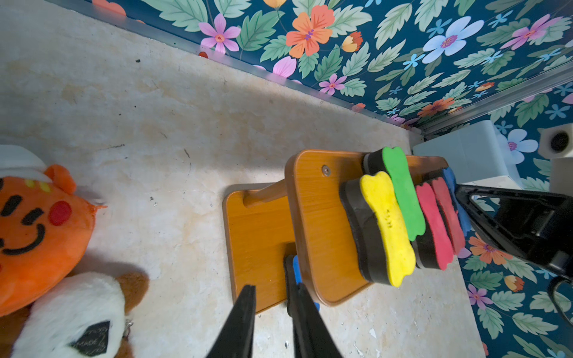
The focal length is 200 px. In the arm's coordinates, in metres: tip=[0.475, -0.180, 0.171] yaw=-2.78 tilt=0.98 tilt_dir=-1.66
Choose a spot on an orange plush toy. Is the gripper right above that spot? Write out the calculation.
Orange plush toy: at (46, 219)
Spot straight below the gripper: (200, 277)
Error right in the image ≈ -0.115 m
Error up in the image ≈ 0.038 m
Image right, in the arm's axes = (cos(yaw), sin(yaw)) = (cos(-2.78), sin(-2.78)) = (-0.935, -0.354)
Image up, in the arm's axes = (-sin(yaw), cos(yaw)) = (0.354, -0.935)
Move = error right * image right + error up * image up = -0.115 * (-0.935, -0.354) + 0.038 * (0.354, -0.935) = (0.121, 0.005) m
Goal = tip + move = (0.475, -0.180) + (0.121, 0.005) = (0.596, -0.175) m
Distance to move = sqrt(0.121^2 + 0.005^2) = 0.121 m
Lined up (within 0.02 m)? 0.121 >= 0.02, so no
